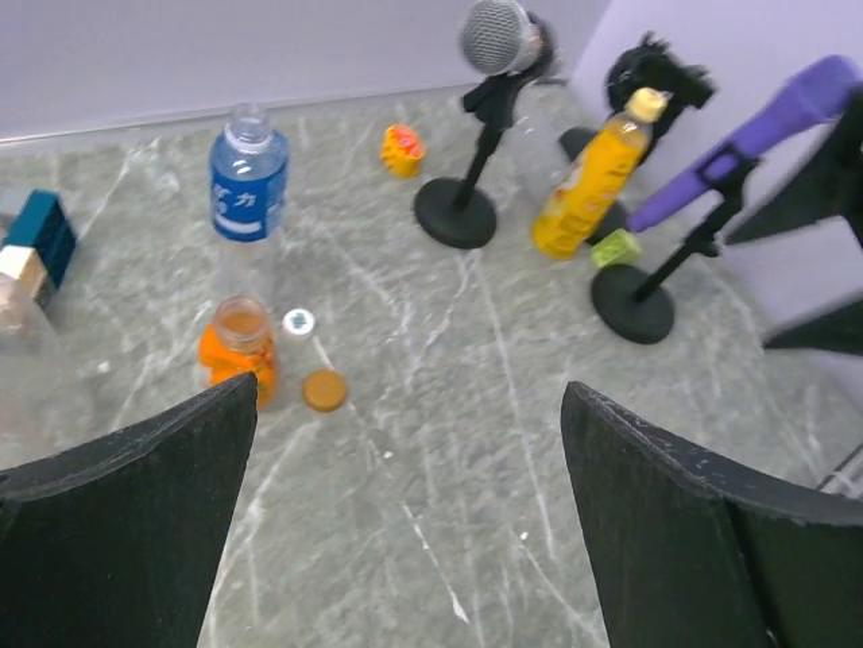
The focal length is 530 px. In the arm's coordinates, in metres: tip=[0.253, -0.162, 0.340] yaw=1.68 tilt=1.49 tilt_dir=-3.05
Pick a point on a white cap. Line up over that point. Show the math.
White cap: at (298, 323)
Where the gripper would land: (307, 579)
Offset right in the image ≈ -0.042 m
Offset up in the image ≈ 0.225 m
Image right, in the arm's axes = (cos(yaw), sin(yaw)) = (cos(1.68), sin(1.68)) = (-0.109, 0.994)
Image up, in the arm's axes = (-sin(yaw), cos(yaw)) = (-0.994, -0.109)
Move = offset right × image right + offset up × image up = -0.042 × (-0.109, 0.994) + 0.225 × (-0.994, -0.109) = (-0.219, -0.066) m
Goal = tip + move = (0.253, -0.162) + (-0.219, -0.066) = (0.034, -0.228) m
Distance to move = √((-0.219)² + (-0.066)²) = 0.229 m
Lined up already (within 0.02 m)? 0.229 ≥ 0.02, so no
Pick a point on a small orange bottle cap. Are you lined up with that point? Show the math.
Small orange bottle cap: at (325, 390)
Where the gripper would land: (307, 579)
Offset right in the image ≈ -0.007 m (as if seen from straight overhead; perspective puts the point's pixel right of the landing spot)
Offset up in the image ≈ 0.157 m
Image right, in the arm's axes = (cos(yaw), sin(yaw)) = (cos(1.68), sin(1.68)) = (-0.109, 0.994)
Image up, in the arm's axes = (-sin(yaw), cos(yaw)) = (-0.994, -0.109)
Move = offset right × image right + offset up × image up = -0.007 × (-0.109, 0.994) + 0.157 × (-0.994, -0.109) = (-0.155, -0.024) m
Goal = tip + move = (0.253, -0.162) + (-0.155, -0.024) = (0.098, -0.186) m
Distance to move = √((-0.155)² + (-0.024)²) = 0.157 m
Lined up (within 0.02 m)? 0.157 ≥ 0.02, so no
